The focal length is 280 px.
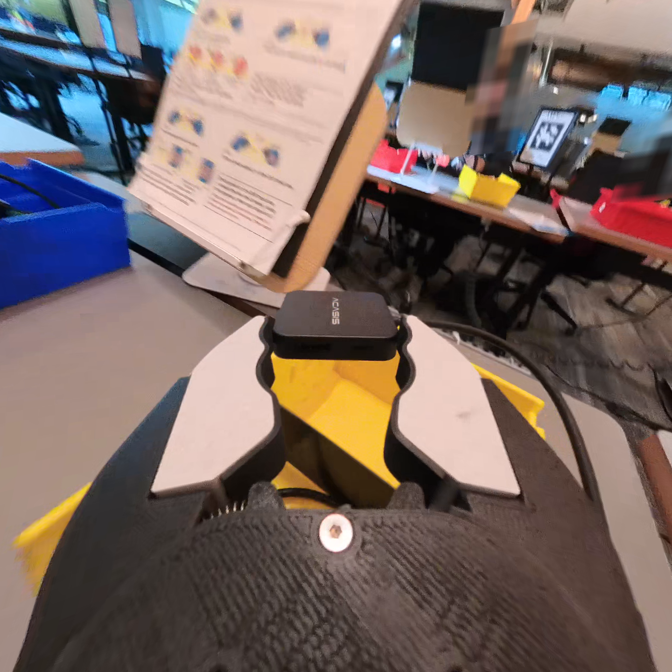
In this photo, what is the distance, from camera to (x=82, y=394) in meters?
0.280

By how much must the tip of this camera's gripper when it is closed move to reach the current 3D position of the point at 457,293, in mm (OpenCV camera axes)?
(799, -272, 1712)

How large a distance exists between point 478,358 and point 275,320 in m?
0.410

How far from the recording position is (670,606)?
0.240 m

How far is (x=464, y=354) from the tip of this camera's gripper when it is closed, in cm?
37.0

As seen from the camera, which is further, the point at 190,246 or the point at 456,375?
the point at 190,246

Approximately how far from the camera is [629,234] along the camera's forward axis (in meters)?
1.138

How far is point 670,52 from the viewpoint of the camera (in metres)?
4.285

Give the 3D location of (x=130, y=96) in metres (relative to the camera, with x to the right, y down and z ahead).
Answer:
(-1.916, -2.239, 2.631)

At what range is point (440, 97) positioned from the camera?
1.157 metres

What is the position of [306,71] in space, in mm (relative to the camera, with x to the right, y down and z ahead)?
(-31, -285, 303)

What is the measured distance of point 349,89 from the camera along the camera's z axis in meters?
0.285

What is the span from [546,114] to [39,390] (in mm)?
2611

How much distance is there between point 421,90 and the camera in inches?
46.35

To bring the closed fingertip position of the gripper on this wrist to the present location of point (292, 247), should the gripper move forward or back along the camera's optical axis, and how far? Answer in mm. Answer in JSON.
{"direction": "forward", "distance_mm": 172}

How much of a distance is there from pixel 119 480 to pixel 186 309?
1.270ft

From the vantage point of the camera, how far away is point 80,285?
1.311ft

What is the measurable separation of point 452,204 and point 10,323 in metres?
1.452

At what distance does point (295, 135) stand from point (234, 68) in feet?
0.441

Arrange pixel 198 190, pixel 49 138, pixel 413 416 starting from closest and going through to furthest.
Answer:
pixel 413 416 < pixel 198 190 < pixel 49 138

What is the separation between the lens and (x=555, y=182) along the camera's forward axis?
251.8cm

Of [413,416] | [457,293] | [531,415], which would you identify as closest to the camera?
[413,416]

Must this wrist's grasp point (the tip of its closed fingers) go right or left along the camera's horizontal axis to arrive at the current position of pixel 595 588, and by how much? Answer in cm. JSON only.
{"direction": "right", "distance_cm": 4.3}

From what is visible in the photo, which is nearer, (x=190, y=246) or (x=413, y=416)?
(x=413, y=416)

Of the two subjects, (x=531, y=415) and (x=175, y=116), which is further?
(x=175, y=116)

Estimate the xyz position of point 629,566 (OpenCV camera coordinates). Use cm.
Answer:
(26.8, 21.1, 25.7)

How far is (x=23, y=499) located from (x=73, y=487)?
29 mm
